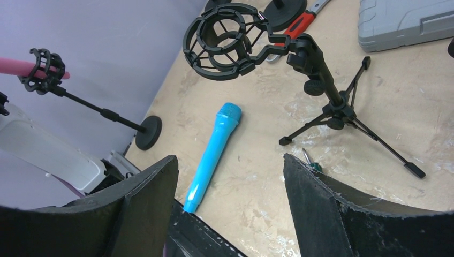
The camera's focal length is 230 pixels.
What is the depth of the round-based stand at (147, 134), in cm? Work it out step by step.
Real span ≈ 10.7 cm
Edge pixels: (141, 149), (156, 116)
Span in pixels = √((156 − 141)² + (149 − 116)²) = 36 px
Distance = focal length × real span / span in pixels = 230 × 10.7 / 36 = 68.4 cm
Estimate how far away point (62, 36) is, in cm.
63.0
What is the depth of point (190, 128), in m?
0.593
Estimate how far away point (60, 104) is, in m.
0.657
